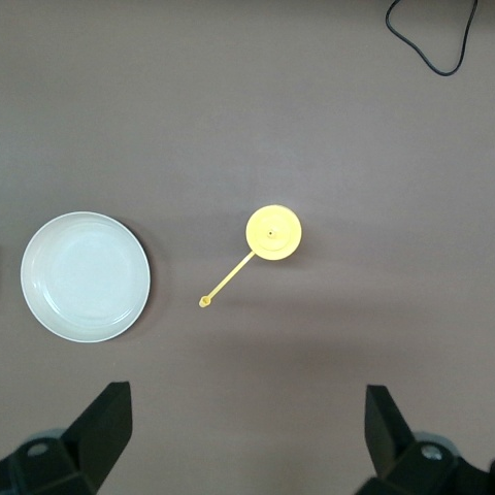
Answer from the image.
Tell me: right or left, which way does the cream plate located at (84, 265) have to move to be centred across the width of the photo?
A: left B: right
B

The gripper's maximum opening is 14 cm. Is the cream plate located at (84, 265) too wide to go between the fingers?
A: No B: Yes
B

